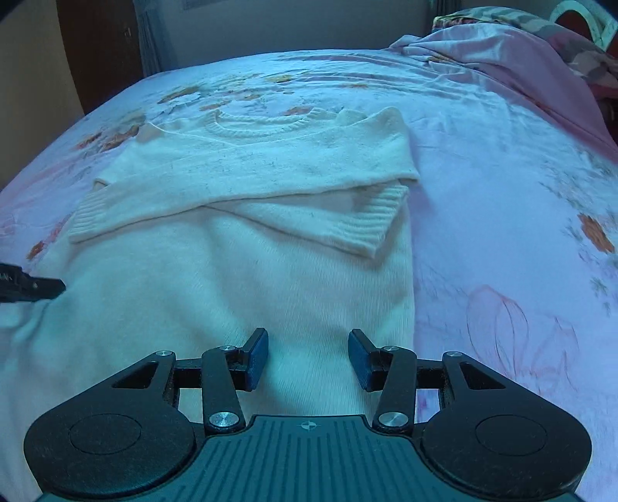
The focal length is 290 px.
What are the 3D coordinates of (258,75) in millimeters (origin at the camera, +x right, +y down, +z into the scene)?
(-126, -479, 600)

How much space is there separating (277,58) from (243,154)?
80.4 centimetres

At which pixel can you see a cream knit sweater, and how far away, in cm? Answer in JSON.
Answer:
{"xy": [240, 270], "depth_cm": 19.0}

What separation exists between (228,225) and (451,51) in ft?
2.700

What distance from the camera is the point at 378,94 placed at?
1.390 ft

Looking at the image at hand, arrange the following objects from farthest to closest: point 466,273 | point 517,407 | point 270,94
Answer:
point 270,94
point 466,273
point 517,407

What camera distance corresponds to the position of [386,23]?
125.7 centimetres

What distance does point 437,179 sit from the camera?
248mm

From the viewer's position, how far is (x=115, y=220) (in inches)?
9.21

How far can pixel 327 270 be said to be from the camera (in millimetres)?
185

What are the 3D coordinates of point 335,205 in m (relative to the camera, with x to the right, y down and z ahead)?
(0.021, -0.049, 0.225)

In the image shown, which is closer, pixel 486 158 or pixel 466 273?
pixel 466 273

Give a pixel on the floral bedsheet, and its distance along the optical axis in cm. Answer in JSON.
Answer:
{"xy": [502, 201], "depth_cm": 22.6}

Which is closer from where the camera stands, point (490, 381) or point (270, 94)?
point (490, 381)

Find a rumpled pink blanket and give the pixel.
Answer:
[533, 66]

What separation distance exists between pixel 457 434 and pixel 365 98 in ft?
1.560

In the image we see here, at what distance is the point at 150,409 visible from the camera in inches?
2.14

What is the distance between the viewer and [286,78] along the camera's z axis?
0.551 m

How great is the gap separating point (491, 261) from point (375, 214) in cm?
9.6

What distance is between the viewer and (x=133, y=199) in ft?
0.830
